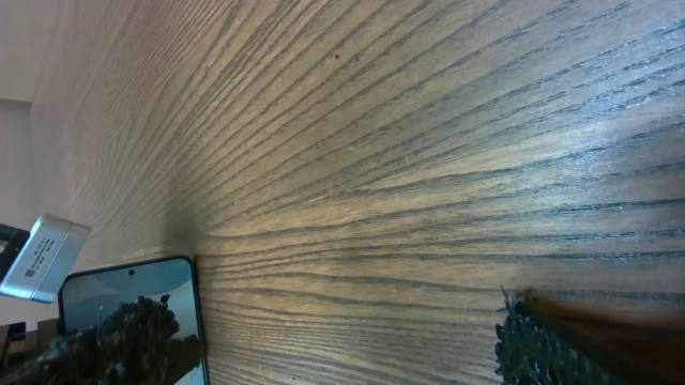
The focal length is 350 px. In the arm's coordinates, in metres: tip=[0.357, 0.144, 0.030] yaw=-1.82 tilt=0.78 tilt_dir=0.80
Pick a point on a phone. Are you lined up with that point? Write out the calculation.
Phone: pixel (96, 290)
Spot straight below the gripper: (413, 282)
Error right in the picture ≈ -0.192 m
Error up in the picture ≈ -0.035 m
Picture right, in the arm's axes = (cos(yaw), sin(yaw)) = (cos(-1.82), sin(-1.82)) = (-0.247, -0.969)
Picture up, in the arm's axes = (-sin(yaw), cos(yaw)) = (0.969, -0.247)
Move = error right · picture right + error up · picture up = -0.192 · (-0.247, -0.969) + (-0.035) · (0.969, -0.247) = (0.014, 0.195) m
New position = tip + move = (0.357, 0.144) + (0.014, 0.195) = (0.371, 0.339) m
Distance to move = √(0.014² + 0.195²) = 0.196 m
Lined up (within 0.02 m)? 0.196 ≥ 0.02, so no
